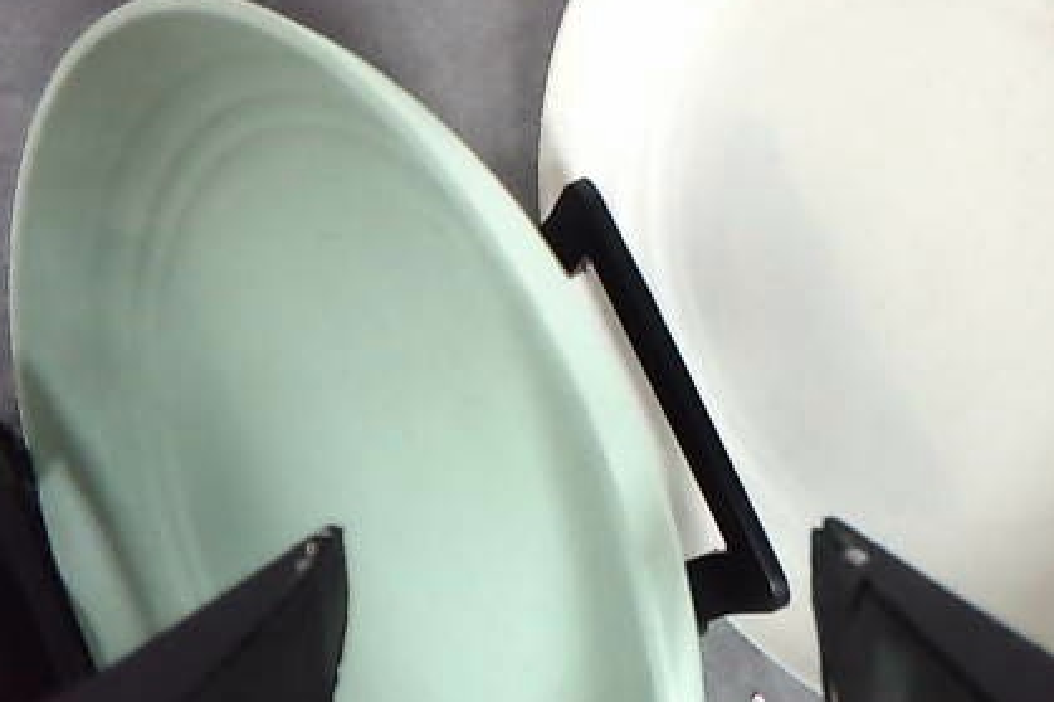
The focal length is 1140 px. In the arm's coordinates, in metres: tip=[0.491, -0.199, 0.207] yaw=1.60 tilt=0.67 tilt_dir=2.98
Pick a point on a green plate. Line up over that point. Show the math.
Green plate: at (340, 504)
Going straight down, the gripper lands at: (527, 600)
Error right in the image: about -0.033 m
Error up in the image: about 0.021 m
Image right, in the arm's axes = (cos(yaw), sin(yaw)) = (cos(1.60), sin(1.60)) = (-0.029, 1.000)
Image up, in the arm's axes = (-sin(yaw), cos(yaw)) = (-1.000, -0.029)
Move = error right * image right + error up * image up = -0.033 * (-0.029, 1.000) + 0.021 * (-1.000, -0.029) = (-0.020, -0.034) m
New position = tip + move = (0.491, -0.199) + (-0.020, -0.034) = (0.471, -0.233) m
Distance to move = sqrt((-0.020)^2 + (-0.034)^2) = 0.039 m
Lined up before moving (within 0.02 m)? 0.039 >= 0.02, so no
